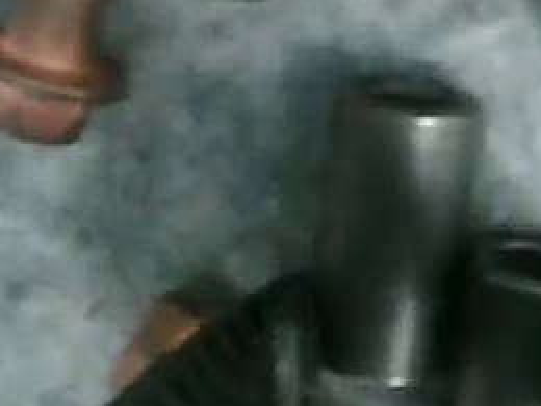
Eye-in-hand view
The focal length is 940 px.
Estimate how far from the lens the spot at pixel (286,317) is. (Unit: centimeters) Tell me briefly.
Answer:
In this image, the depth of the spot at pixel (286,317) is roughly 11.3 centimeters.
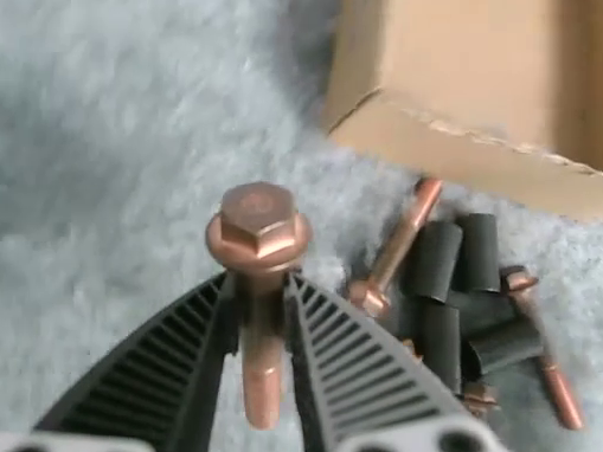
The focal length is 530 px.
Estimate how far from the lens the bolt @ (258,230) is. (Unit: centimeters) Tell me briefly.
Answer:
In this image, the depth of the bolt @ (258,230) is roughly 10.7 centimeters.
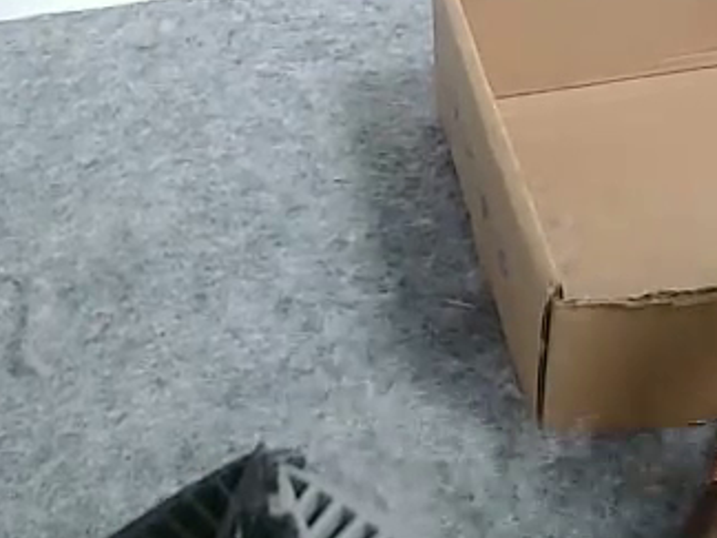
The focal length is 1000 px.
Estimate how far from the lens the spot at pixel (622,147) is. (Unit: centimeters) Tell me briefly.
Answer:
In this image, the depth of the spot at pixel (622,147) is roughly 32.8 centimeters.
